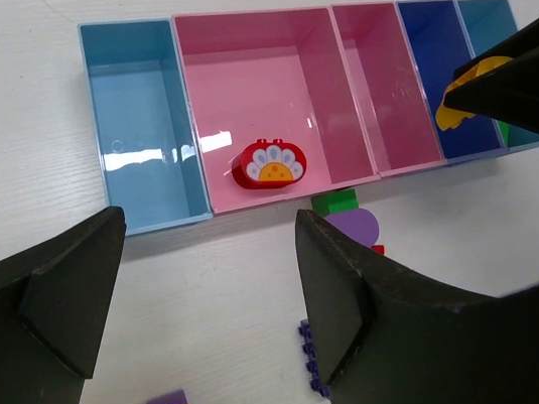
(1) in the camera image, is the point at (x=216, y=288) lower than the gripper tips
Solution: Yes.
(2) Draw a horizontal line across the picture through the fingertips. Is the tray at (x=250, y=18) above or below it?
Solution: Above.
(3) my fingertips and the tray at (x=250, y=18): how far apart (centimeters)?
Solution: 25.6 centimeters.
